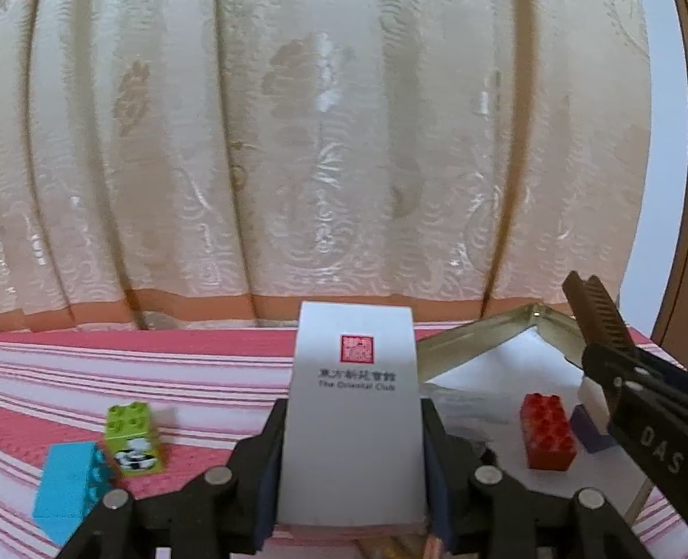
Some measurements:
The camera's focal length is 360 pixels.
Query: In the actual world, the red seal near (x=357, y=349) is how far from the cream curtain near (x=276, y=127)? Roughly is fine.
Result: 272 millimeters
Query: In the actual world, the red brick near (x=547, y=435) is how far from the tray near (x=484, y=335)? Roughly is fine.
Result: 130 millimeters
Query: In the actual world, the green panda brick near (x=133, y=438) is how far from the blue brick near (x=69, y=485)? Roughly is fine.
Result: 54 millimeters
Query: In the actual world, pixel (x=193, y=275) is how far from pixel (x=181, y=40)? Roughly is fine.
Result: 245 millimeters
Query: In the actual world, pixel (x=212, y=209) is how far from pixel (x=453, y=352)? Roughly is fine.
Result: 260 millimeters
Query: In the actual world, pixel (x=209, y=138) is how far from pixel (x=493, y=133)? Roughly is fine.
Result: 276 millimeters
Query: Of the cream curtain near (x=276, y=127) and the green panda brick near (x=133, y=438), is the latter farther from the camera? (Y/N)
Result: N
